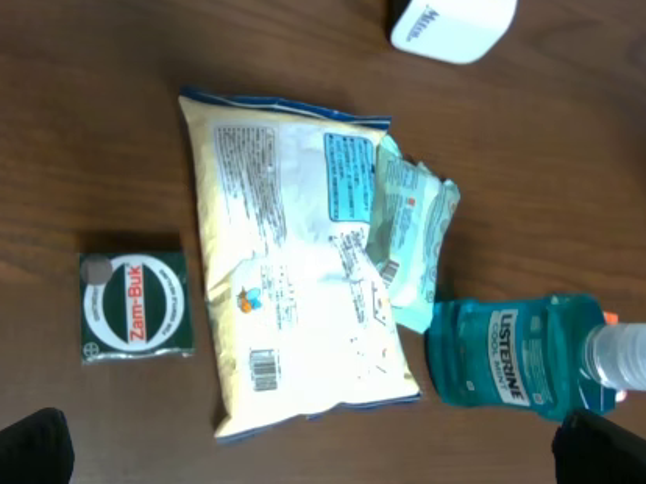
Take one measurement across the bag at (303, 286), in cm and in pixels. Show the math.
Physical span ≈ 19.4 cm
Edge pixels: (283, 101), (317, 413)
Span in the image = √((317 − 283)² + (413 − 101)²) = 314 px
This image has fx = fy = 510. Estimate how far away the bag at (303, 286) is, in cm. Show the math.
Distance from the camera = focal length × physical span ÷ span in the image = 510 × 19.4 ÷ 314 = 31.5 cm
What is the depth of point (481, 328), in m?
0.325
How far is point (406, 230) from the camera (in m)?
0.353
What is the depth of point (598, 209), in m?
0.470
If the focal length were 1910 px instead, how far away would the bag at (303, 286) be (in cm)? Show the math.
Distance from the camera = focal length × physical span ÷ span in the image = 1910 × 19.4 ÷ 314 = 118.0 cm
